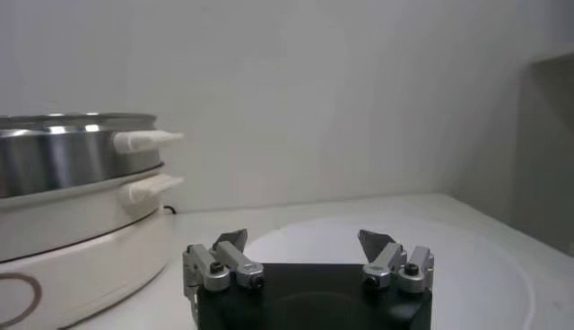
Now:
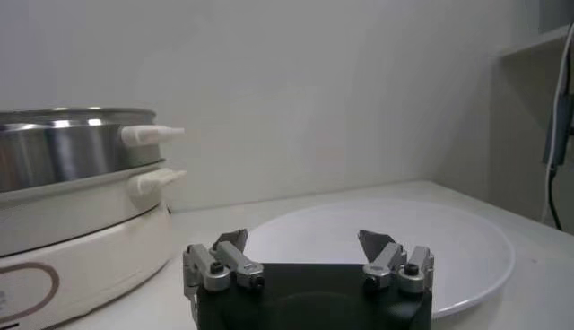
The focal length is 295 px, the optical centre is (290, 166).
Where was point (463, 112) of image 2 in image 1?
[486, 123]
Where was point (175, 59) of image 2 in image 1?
[186, 59]
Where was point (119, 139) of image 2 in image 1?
[112, 146]
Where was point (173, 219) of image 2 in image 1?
[175, 221]
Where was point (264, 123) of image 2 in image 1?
[273, 127]
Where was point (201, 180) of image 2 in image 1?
[207, 183]
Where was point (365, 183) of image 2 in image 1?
[376, 193]
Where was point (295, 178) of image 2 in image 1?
[303, 184]
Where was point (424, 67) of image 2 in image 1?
[445, 74]
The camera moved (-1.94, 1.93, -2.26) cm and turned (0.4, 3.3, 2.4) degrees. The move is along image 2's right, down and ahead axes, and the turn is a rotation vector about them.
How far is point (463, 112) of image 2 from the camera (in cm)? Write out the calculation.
In image 1: (486, 123)
Lens distortion: small
Without the rotation = (486, 123) rotated by (-0.4, -3.3, -2.4) degrees = (460, 119)
Shift in y = 119 - 112 = 7 px, too small to triangulate
Depth by eye ≈ 73.2 cm
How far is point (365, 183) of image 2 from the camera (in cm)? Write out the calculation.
In image 1: (376, 193)
Lens distortion: small
Without the rotation = (376, 193) rotated by (-0.4, -3.3, -2.4) degrees = (359, 191)
Shift in y = 191 - 183 = 8 px, too small to triangulate
Depth by eye ≈ 73.9 cm
